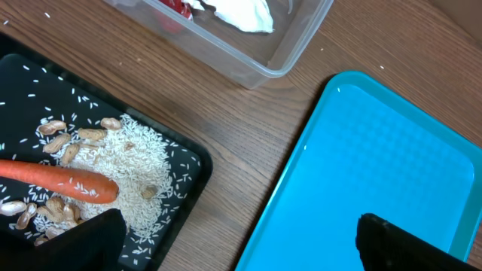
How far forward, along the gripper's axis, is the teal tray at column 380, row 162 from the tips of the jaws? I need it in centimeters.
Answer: 22.8 cm
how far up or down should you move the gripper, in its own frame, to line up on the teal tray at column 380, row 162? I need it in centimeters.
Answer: Down by 11.5 cm
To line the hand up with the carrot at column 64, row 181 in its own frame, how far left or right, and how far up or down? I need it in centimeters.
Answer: Left by 18.3 cm and down by 8.0 cm
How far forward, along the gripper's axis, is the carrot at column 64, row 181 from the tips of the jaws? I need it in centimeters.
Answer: 13.3 cm
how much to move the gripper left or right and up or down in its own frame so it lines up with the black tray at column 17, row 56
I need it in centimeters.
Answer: Left by 24.8 cm and up by 3.4 cm
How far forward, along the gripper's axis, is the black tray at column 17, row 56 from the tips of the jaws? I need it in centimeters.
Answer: 20.8 cm
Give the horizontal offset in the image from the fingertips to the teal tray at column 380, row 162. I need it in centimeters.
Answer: Right by 20.0 cm
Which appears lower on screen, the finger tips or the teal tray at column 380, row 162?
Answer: The finger tips
